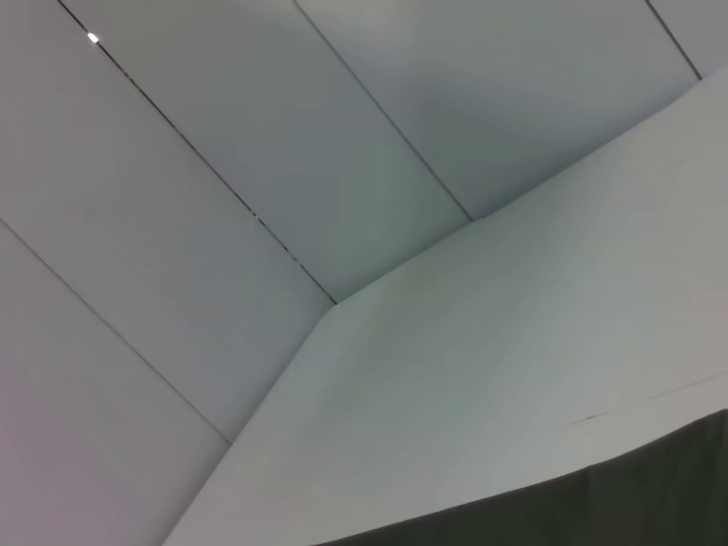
[request] Which one is farther, camera-wise: point (253, 72) or point (423, 439)?
[reply] Point (253, 72) lies farther out.
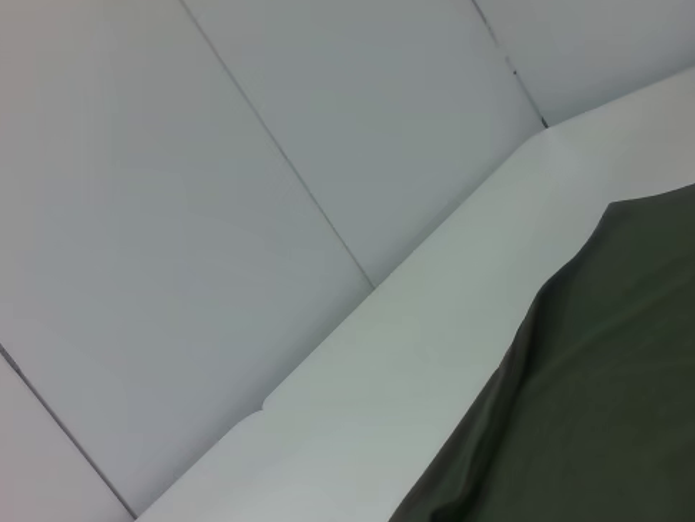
[request] Which one is farther, camera-wise: point (422, 188) or point (658, 245)?
[reply] Point (422, 188) lies farther out.
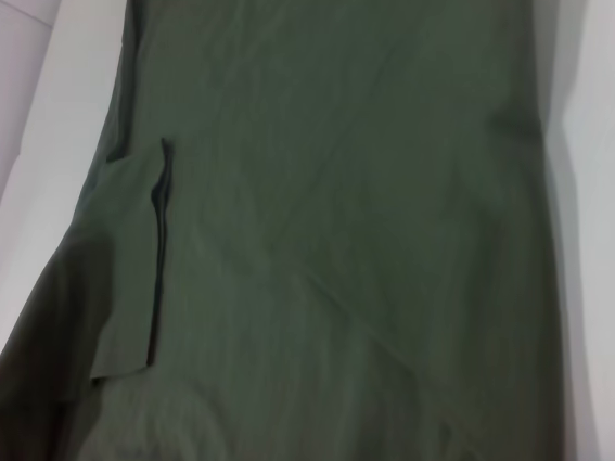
[request] Which one is farther, camera-wise: point (175, 401) or point (26, 66)?
[reply] Point (26, 66) lies farther out.
